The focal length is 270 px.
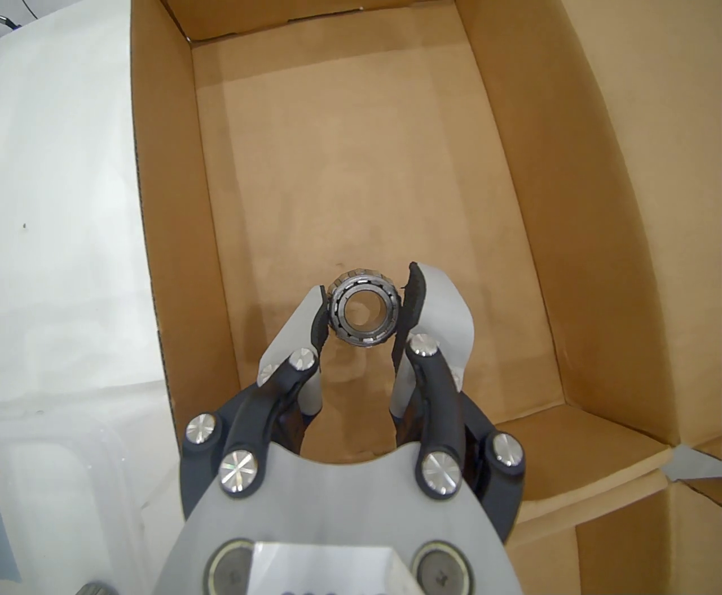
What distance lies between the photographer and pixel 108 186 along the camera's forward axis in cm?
18.1

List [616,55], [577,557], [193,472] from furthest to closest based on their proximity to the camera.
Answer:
[577,557]
[616,55]
[193,472]

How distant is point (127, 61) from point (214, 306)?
0.677 feet

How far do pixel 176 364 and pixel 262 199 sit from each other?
110 mm

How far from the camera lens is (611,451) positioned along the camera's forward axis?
0.115 m

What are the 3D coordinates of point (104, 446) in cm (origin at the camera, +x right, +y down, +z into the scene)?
(-16.5, 10.8, 16.7)

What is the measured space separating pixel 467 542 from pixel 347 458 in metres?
0.132

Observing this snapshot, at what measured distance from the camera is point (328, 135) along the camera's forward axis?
176 millimetres

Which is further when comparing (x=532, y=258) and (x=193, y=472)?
(x=532, y=258)

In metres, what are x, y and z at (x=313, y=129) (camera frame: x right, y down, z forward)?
(-0.026, -0.102, 0.176)

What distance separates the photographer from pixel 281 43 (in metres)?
0.180

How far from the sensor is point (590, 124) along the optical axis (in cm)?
11.7

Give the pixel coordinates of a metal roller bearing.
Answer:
[362, 309]

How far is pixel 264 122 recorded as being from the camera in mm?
178

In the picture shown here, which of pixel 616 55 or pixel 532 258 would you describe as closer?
pixel 616 55

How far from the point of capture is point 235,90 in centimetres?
18.0

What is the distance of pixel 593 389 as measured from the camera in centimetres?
13.9

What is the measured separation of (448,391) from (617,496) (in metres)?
0.104
